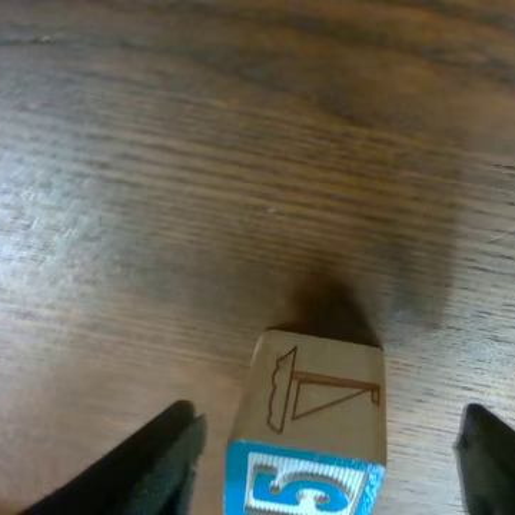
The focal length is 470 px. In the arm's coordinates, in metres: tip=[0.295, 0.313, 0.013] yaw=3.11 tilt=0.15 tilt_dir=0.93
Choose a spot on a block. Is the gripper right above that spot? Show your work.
Block: at (306, 457)
Going straight down, the gripper lands at: (325, 426)
Gap right in the image ≈ -0.003 m
Gap up in the image ≈ 0.003 m
Image right, in the arm's axes = (cos(yaw), sin(yaw)) = (cos(3.11), sin(3.11)) = (-1.000, 0.032)
Image up, in the arm's axes = (-sin(yaw), cos(yaw)) = (-0.032, -1.000)
Move = gap right × image right + gap up × image up = -0.003 × (-1.000, 0.032) + 0.003 × (-0.032, -1.000) = (0.003, -0.003) m
New position = tip + move = (0.295, 0.313) + (0.003, -0.003) = (0.298, 0.310) m
Distance to move = √(0.003² + (-0.003)²) = 0.004 m
Lined up (within 0.02 m)? 0.004 < 0.02, so yes
